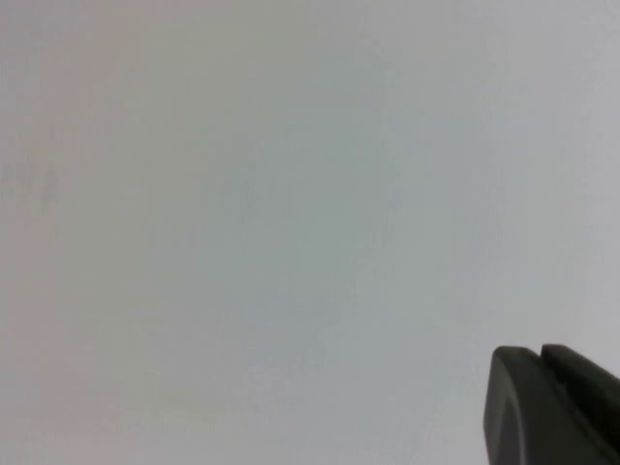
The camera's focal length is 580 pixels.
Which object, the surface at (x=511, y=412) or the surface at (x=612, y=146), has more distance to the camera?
The surface at (x=612, y=146)
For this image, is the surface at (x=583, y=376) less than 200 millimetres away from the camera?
Yes
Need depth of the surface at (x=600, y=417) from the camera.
87 millimetres
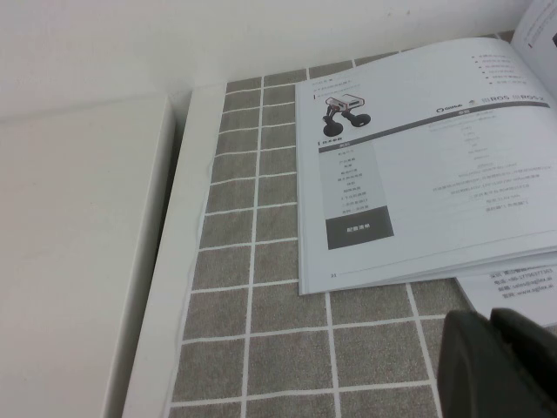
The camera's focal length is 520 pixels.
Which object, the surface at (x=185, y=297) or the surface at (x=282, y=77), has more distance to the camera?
The surface at (x=282, y=77)
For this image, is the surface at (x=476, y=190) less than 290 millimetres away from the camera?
No
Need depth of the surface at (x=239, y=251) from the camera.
381 millimetres
